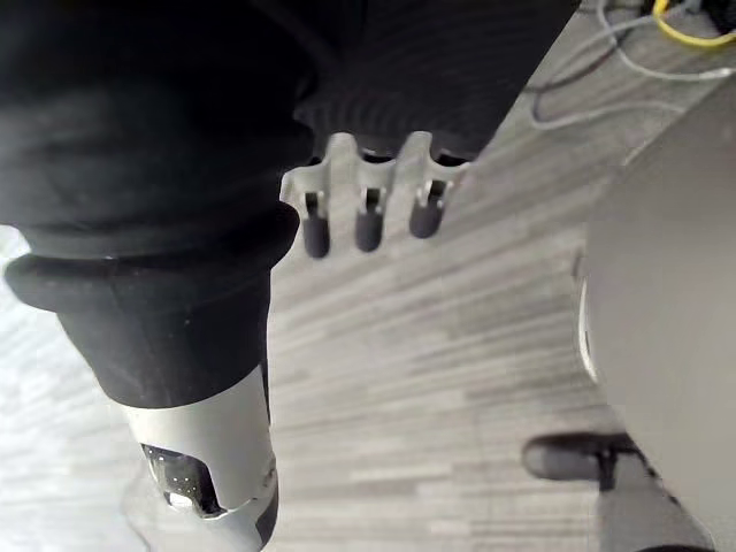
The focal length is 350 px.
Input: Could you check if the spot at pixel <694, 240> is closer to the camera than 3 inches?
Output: no
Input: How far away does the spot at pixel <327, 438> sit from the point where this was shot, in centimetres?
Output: approximately 81.5 centimetres
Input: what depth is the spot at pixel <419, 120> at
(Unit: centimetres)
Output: approximately 9.3 centimetres
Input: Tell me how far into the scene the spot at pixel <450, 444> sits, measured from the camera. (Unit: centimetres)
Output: approximately 66.8 centimetres
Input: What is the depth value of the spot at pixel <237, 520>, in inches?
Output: approximately 3.5 inches
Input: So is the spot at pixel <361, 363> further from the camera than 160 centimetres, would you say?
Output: no
